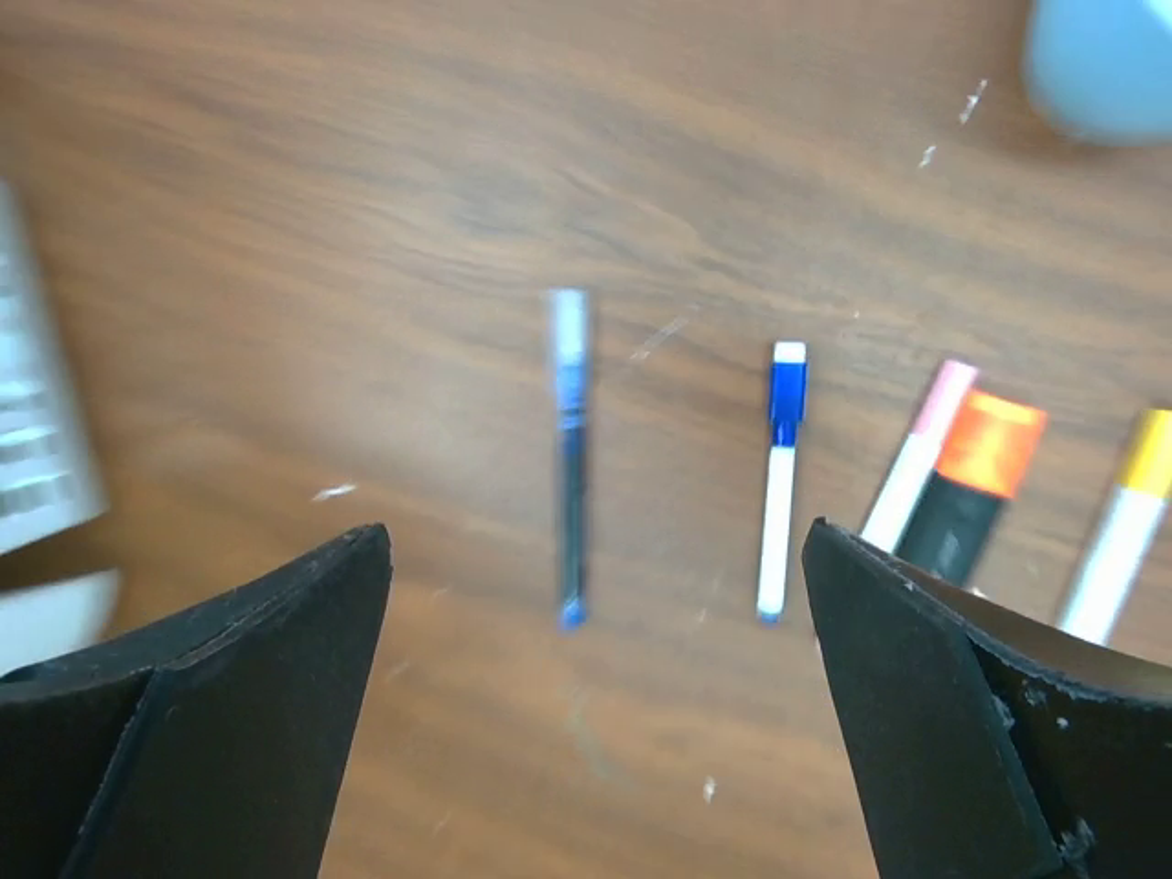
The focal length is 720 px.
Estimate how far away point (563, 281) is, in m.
0.304
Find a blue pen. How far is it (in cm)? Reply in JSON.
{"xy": [788, 383], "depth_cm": 27.9}
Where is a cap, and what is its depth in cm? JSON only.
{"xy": [995, 434], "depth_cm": 26.1}
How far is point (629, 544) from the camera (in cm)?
31.2
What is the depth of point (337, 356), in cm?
33.0
